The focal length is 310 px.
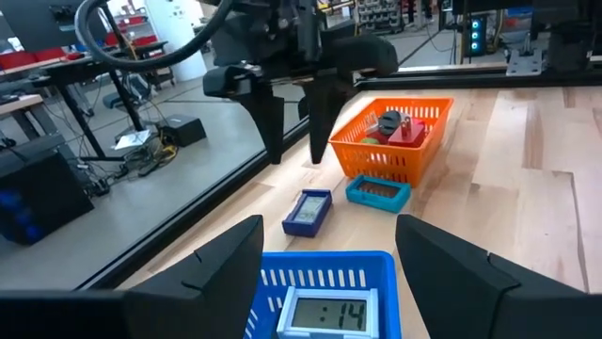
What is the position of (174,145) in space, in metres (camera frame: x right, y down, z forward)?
(-1.331, -0.275, 3.129)

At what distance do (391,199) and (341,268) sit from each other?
0.437 ft

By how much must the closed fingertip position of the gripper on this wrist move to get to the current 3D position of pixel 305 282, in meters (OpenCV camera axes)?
(-0.009, 0.058, 0.105)

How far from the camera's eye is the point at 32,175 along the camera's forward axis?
2001 millimetres

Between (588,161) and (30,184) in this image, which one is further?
(30,184)

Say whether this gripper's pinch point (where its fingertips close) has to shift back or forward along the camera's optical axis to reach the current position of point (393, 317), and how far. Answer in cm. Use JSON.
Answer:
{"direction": "forward", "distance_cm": 5.0}

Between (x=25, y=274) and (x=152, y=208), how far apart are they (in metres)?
0.756

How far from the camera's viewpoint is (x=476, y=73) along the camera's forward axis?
23.61 inches

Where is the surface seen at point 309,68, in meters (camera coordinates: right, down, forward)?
(0.005, -0.090, 0.265)

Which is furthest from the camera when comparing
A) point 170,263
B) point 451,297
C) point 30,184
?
point 30,184

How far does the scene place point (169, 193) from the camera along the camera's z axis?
2282mm

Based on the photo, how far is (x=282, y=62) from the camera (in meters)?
0.272

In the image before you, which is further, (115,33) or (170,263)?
(115,33)

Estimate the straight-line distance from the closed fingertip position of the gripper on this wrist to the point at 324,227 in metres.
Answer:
0.212

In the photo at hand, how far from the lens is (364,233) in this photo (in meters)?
0.299

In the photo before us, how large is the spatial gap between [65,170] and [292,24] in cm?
255.0

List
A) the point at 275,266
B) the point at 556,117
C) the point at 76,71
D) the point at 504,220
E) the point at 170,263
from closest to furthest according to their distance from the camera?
the point at 275,266, the point at 504,220, the point at 170,263, the point at 556,117, the point at 76,71

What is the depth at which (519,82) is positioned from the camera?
0.530m

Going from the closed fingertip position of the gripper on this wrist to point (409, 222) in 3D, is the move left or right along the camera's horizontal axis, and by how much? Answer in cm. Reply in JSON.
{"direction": "right", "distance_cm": 2.3}

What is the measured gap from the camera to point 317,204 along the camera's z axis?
335 millimetres

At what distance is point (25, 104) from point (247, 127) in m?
1.740

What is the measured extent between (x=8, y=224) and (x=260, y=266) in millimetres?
2719

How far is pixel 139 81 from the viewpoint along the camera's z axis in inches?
123.33

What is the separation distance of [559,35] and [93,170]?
3287 millimetres

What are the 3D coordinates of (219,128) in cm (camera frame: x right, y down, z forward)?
(-92.0, -47.8, 333.2)

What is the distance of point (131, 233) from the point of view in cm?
192.2

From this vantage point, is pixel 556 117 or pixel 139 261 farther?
pixel 556 117
